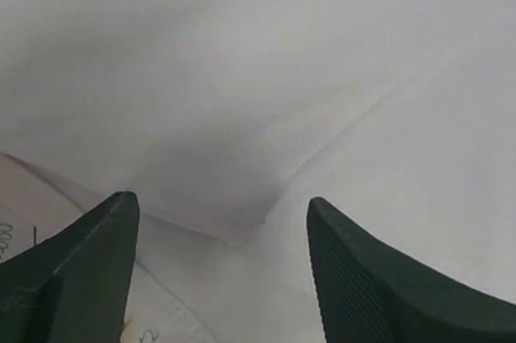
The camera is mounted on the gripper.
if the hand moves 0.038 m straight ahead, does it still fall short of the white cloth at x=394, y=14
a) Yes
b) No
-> a) Yes
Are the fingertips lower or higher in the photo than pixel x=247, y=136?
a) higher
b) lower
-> b) lower
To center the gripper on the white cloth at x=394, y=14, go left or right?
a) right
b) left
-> a) right
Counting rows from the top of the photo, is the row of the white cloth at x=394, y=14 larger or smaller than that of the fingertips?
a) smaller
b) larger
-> a) smaller
